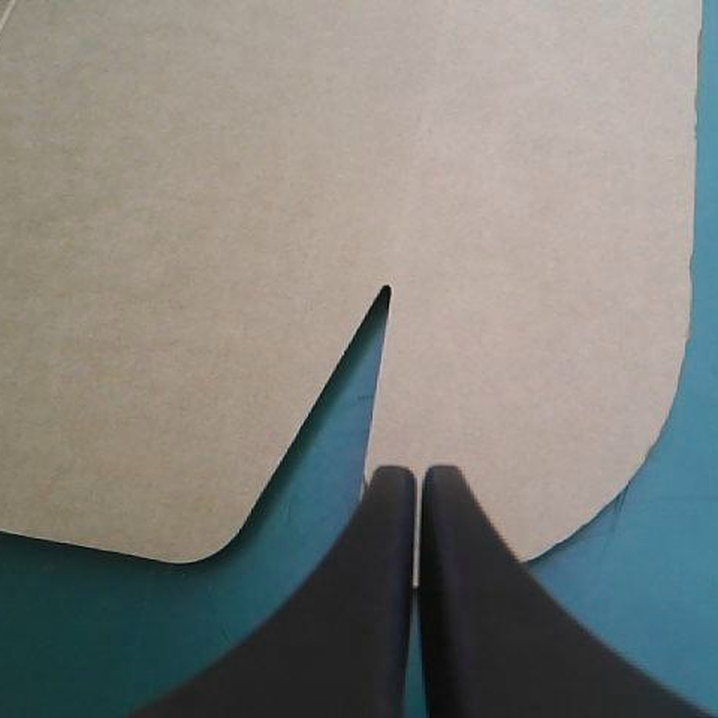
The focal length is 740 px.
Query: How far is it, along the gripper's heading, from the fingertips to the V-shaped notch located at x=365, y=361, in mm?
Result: about 118 mm
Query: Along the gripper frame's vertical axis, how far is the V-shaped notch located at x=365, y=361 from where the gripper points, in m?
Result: down by 0.023 m
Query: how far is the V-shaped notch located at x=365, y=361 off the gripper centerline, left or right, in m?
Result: left by 0.016 m
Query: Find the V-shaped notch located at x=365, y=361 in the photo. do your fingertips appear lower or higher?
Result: lower
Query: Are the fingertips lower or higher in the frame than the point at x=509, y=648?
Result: higher
